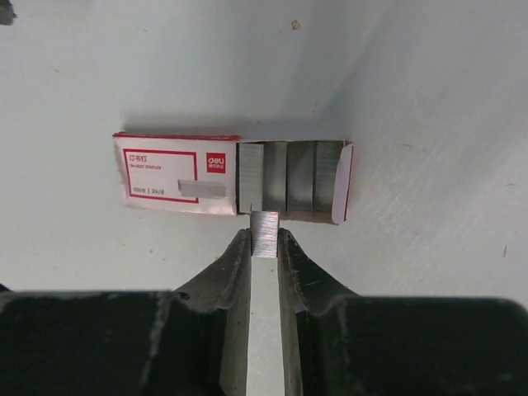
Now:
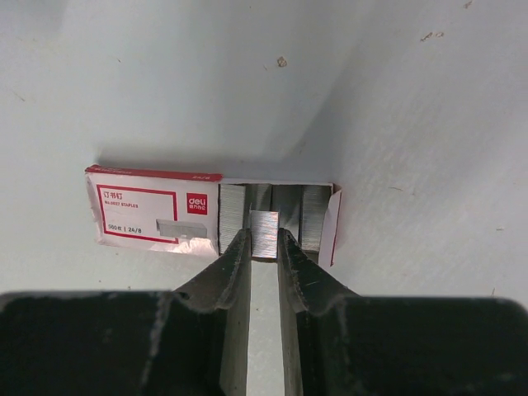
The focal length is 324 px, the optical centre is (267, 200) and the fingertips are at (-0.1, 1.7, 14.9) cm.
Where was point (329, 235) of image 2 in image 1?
[341, 193]
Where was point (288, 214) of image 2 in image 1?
[303, 170]
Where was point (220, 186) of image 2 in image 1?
[238, 144]
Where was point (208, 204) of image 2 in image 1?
[226, 162]
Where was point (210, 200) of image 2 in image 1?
[229, 159]
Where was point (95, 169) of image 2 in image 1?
[121, 134]
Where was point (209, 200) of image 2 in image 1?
[227, 158]
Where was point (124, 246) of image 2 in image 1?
[147, 208]
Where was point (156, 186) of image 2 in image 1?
[178, 148]
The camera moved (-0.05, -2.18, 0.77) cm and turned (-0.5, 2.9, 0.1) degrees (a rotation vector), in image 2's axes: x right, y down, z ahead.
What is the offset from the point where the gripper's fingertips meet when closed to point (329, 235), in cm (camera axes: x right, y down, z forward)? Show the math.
Match in image 1: (341, 193)
Lens distortion: small
With the camera's turn undone = (341, 193) rotated by (0.5, -2.9, -0.1) degrees = (324, 190)
Parallax in y = 190 - 235 = -45 px
Pixels from centre = 190 - 200 = -10 px
Depth = (focal length * move down - pixels from centre * move ahead) / parallax = (324 * (-2.18) - (-10) * 0.77) / (-45) = (-706.32 - (-7.7)) / (-45) = -698.62 / (-45) = 15.5 cm
Right of the camera = (x - centre x) * depth / focal length = (329 - 267) * 15.5 / 324 = 3.0 cm
Down from the camera = (y - centre y) * depth / focal length = (235 - 200) * 15.5 / 324 = 1.7 cm
From the fingertips = (right, down, depth) - fingertips = (3.0, 1.7, 15.5) - (-0.1, 1.7, 14.9) = (3.1, 0.0, 0.6) cm
Would closing now pinch that exact spot? maybe
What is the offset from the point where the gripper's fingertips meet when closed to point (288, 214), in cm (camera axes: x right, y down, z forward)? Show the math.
Match in image 1: (303, 170)
Lens distortion: small
With the camera's turn undone = (303, 170) rotated by (0.5, -2.9, -0.1) degrees = (286, 167)
Parallax in y = 167 - 214 = -47 px
Pixels from centre = 167 - 200 = -33 px
Depth = (focal length * move down - pixels from centre * move ahead) / parallax = (324 * (-2.18) - (-33) * 0.77) / (-47) = (-706.32 - (-25.41)) / (-47) = -680.91 / (-47) = 14.5 cm
Right of the camera = (x - centre x) * depth / focal length = (288 - 267) * 14.5 / 324 = 0.9 cm
Down from the camera = (y - centre y) * depth / focal length = (214 - 200) * 14.5 / 324 = 0.6 cm
From the fingertips = (right, down, depth) - fingertips = (0.9, 0.6, 14.5) - (-0.1, 1.7, 14.9) = (1.0, -1.1, -0.4) cm
Would closing now pinch that exact spot? maybe
